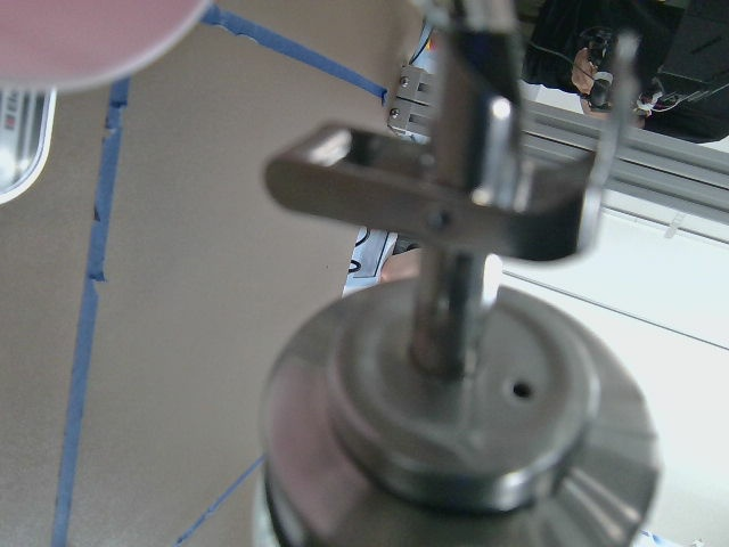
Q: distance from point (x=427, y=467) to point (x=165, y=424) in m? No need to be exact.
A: 0.29 m
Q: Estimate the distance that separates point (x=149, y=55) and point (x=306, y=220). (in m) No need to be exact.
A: 0.40 m
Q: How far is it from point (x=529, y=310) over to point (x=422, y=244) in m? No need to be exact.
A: 0.05 m
